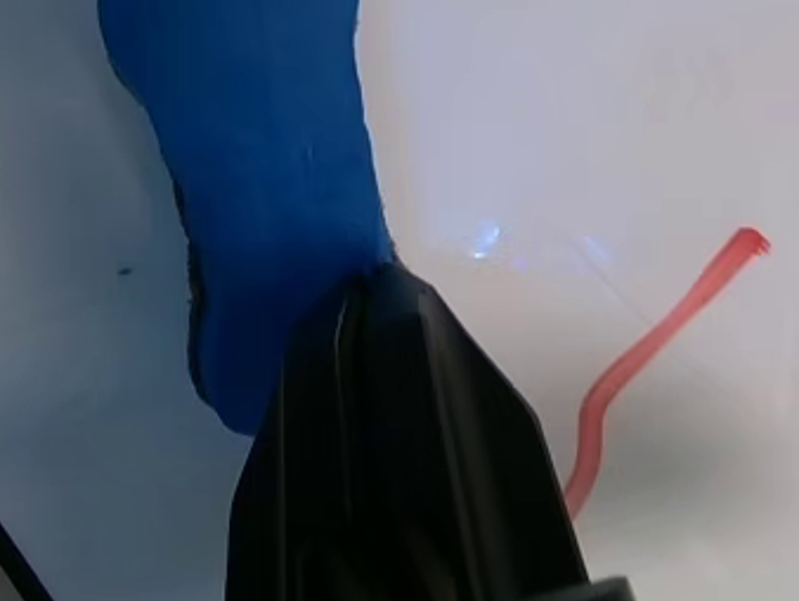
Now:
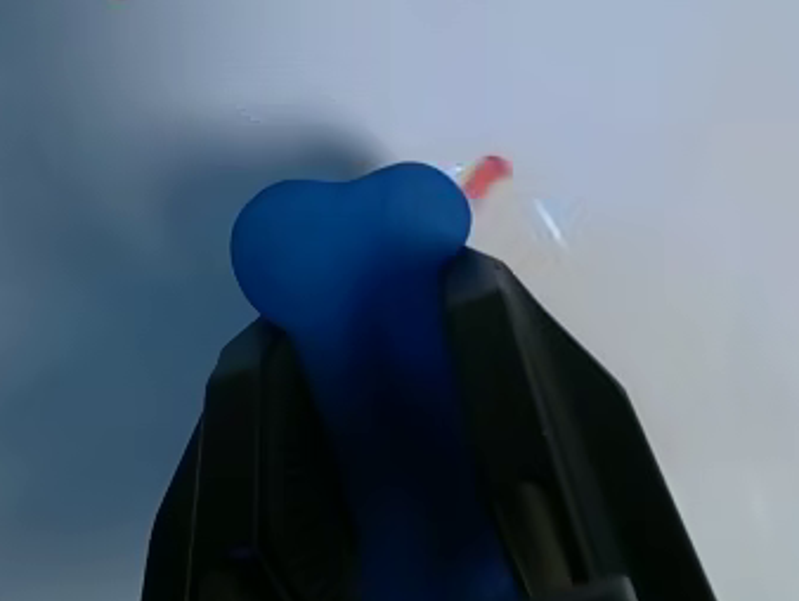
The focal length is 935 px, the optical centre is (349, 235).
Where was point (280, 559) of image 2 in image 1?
on the gripper
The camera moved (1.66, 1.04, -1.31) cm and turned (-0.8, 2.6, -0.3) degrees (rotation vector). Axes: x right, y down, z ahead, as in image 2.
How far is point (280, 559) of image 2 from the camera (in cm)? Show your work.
In image 1: it moves with the camera, so can't triangulate
Depth by eye ≈ 9.1 cm
